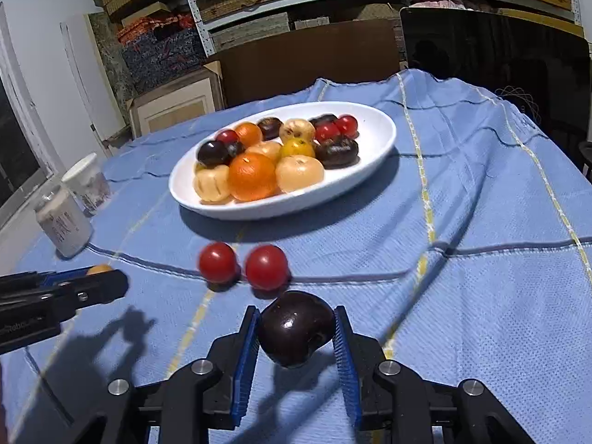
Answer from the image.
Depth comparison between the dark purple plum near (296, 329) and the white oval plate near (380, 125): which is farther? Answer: The white oval plate
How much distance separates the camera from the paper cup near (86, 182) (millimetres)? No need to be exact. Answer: About 344 millimeters
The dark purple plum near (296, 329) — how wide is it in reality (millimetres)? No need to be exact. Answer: About 31 millimeters
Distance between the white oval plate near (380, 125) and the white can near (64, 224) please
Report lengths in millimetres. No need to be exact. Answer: About 418 millimeters
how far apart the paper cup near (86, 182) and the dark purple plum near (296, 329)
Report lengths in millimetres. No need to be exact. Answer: About 425 millimeters
